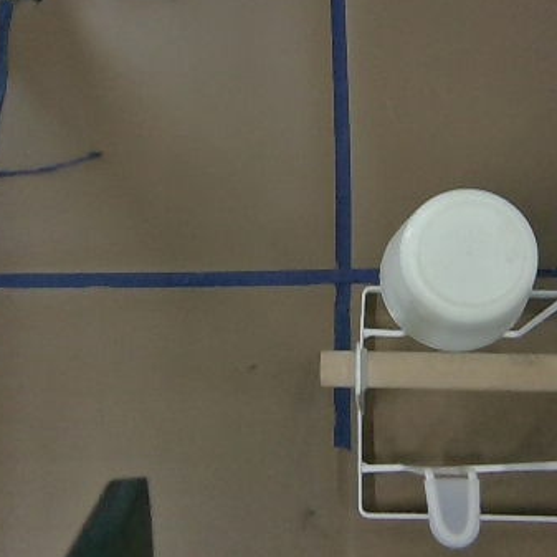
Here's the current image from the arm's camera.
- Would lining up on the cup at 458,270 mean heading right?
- yes
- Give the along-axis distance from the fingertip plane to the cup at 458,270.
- about 0.19 metres
